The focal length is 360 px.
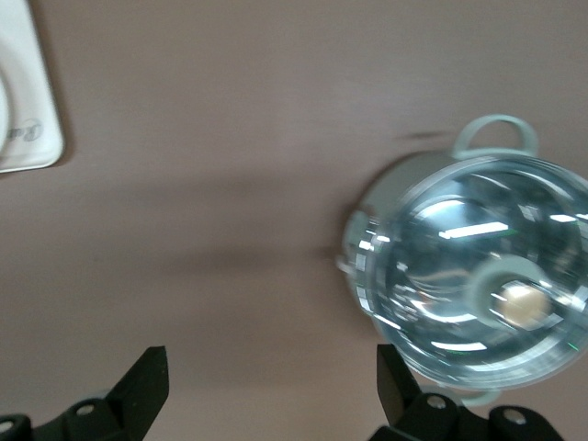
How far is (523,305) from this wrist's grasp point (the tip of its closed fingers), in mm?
239

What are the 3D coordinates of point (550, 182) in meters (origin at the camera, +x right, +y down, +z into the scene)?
(0.252, -0.039, 0.349)

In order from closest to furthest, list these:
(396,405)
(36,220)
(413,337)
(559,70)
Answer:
1. (396,405)
2. (413,337)
3. (559,70)
4. (36,220)

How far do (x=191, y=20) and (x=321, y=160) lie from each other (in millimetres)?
231

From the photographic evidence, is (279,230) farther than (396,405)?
Yes

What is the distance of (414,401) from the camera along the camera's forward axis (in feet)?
0.354

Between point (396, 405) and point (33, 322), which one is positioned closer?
point (396, 405)

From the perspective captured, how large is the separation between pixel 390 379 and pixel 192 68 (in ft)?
1.416

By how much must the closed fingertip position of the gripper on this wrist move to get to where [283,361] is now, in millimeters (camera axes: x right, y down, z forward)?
(-8, 148, 363)

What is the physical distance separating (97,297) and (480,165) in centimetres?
52.5

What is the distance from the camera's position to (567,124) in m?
0.439

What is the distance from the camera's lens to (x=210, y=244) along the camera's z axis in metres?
0.490

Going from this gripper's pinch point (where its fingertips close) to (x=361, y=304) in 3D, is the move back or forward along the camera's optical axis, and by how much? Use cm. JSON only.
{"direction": "forward", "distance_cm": 22.1}

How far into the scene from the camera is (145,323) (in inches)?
20.51

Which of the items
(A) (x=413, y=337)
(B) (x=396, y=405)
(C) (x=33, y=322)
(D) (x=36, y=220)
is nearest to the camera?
(B) (x=396, y=405)

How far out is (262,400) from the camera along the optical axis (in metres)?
0.543

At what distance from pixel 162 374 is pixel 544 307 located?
0.989 feet

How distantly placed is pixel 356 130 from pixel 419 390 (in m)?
0.378

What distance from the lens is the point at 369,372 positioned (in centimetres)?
52.6

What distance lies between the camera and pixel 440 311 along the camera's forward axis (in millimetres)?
415

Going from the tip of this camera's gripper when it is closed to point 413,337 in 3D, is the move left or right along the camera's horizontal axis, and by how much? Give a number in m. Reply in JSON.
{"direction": "right", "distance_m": 0.137}

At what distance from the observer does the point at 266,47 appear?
432 millimetres

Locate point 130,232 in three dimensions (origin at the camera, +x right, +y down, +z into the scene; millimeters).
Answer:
(-230, 15, 490)

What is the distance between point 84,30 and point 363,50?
0.343m

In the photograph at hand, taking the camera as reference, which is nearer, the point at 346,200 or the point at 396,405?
the point at 396,405

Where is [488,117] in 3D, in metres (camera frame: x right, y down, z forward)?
(0.235, -0.128, 0.432)

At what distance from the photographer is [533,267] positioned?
0.309 m
